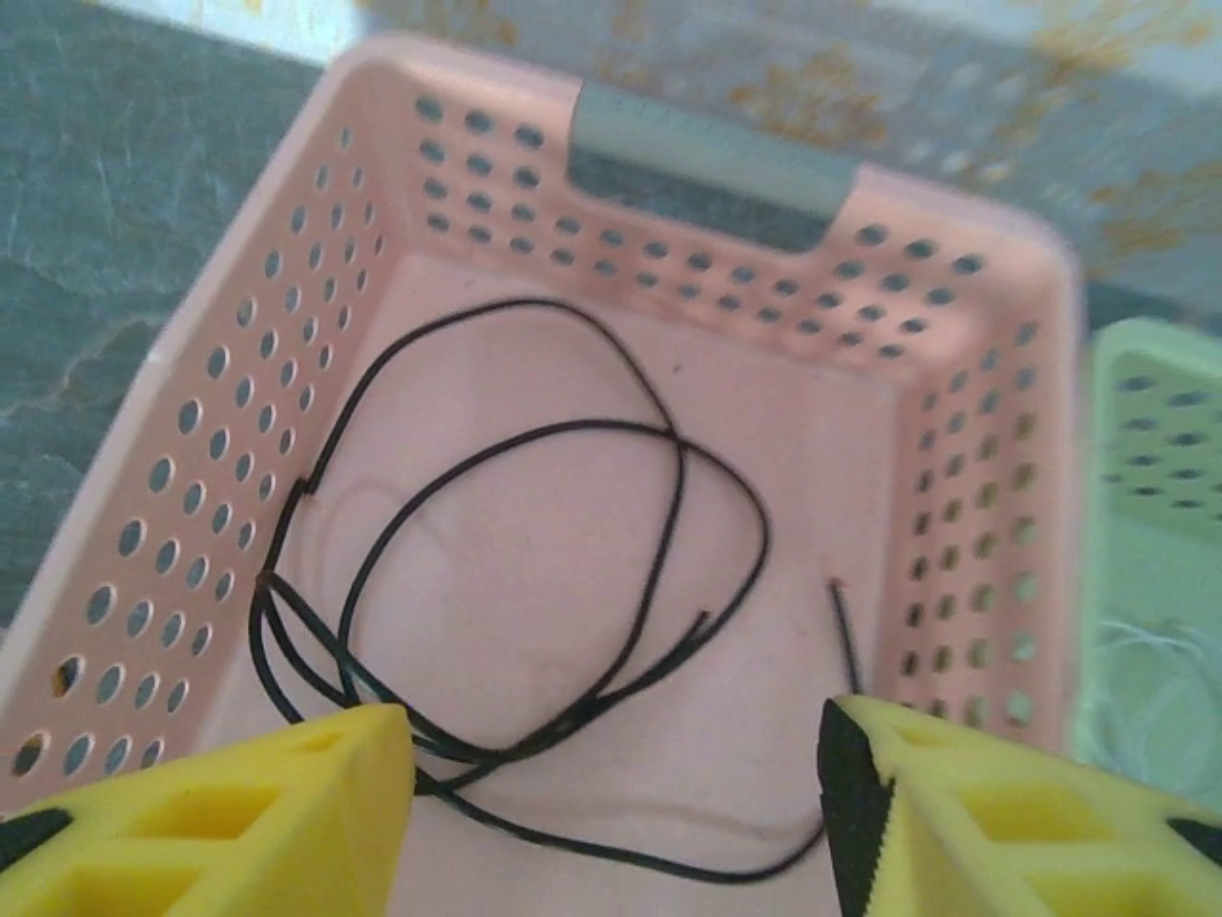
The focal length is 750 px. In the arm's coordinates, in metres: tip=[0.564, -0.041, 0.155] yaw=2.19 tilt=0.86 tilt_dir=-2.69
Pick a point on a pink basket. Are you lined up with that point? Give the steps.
Pink basket: pixel (230, 381)
Going straight down, the gripper lands at: (534, 755)
Error right in the picture ≈ -0.081 m
Error up in the picture ≈ 0.085 m
Picture right, in the arm's axes = (cos(yaw), sin(yaw)) = (cos(2.19), sin(2.19)) = (-0.580, 0.814)
Picture up, in the arm's axes = (-sin(yaw), cos(yaw)) = (-0.814, -0.580)
Move = error right × picture right + error up × picture up = -0.081 × (-0.580, 0.814) + 0.085 × (-0.814, -0.580) = (-0.022, -0.115) m
Goal = tip + move = (0.564, -0.041) + (-0.022, -0.115) = (0.542, -0.156) m
Length of the move = √((-0.022)² + (-0.115)²) = 0.117 m
Lined up (within 0.02 m)? 0.117 ≥ 0.02, so no
